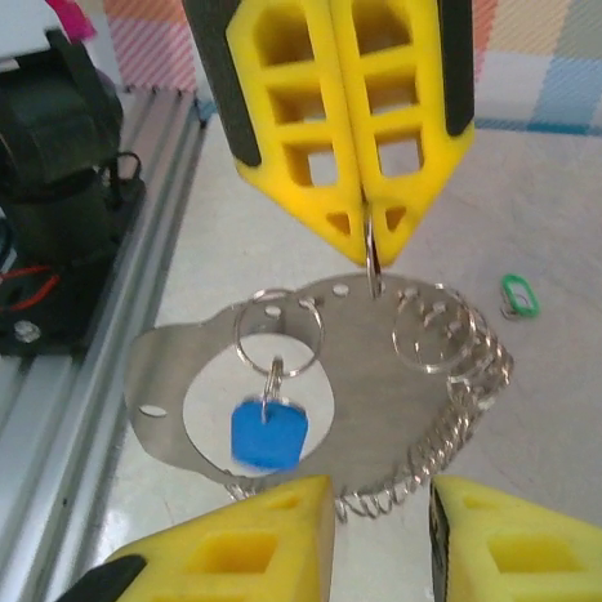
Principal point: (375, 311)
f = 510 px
From the gripper camera's point of view, where exactly is the green tag? Please answer with x, y, z in cm using the axes x right, y down, z forward.
(11.7, -1.0, 40.5)
